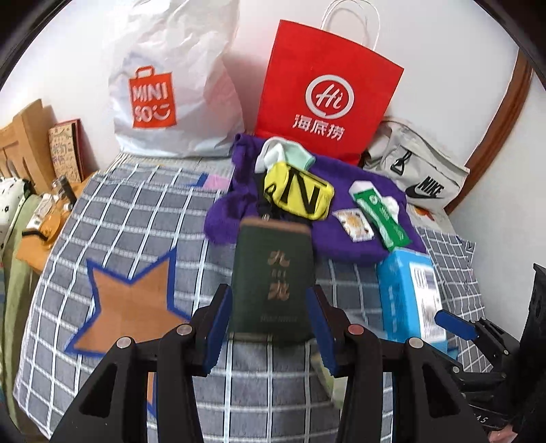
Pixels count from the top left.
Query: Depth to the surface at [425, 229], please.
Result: 400 millimetres, roughly.
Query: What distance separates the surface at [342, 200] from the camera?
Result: I'd estimate 364 millimetres.
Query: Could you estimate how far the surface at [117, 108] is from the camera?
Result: About 232 millimetres from the camera.
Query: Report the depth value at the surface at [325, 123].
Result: Close to 331 millimetres.
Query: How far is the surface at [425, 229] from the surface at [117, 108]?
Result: Somewhere around 680 millimetres.
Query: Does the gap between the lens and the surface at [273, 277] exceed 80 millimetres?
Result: Yes
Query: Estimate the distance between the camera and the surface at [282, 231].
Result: Roughly 217 millimetres from the viewpoint.
